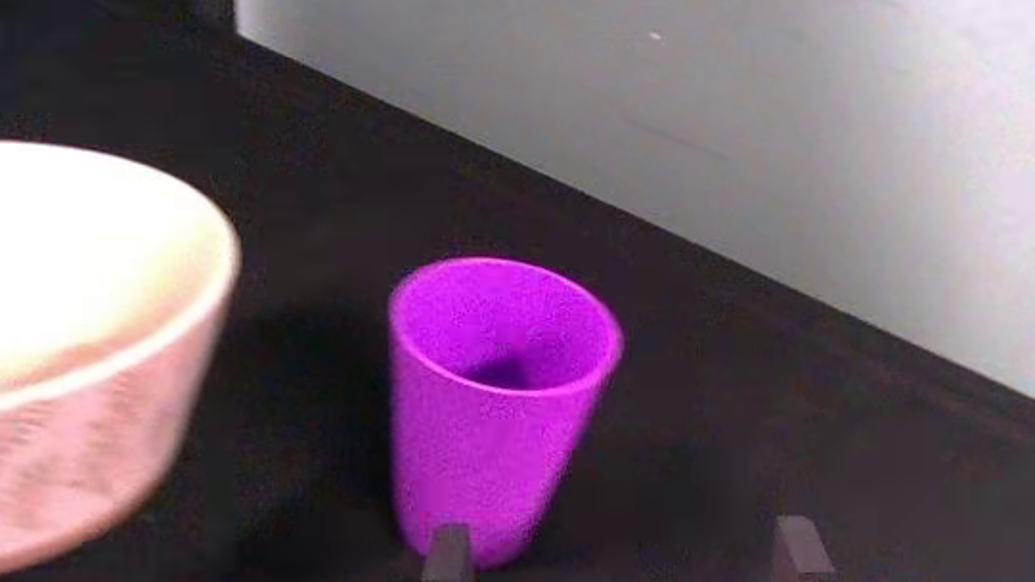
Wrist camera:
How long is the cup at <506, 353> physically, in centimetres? Around 9.5cm long.
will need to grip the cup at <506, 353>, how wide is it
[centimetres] About 5.7cm.
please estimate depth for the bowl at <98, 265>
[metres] Around 0.259m.
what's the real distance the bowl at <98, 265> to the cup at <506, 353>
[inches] I'd say 5.7in.
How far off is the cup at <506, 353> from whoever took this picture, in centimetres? Around 25.4cm.
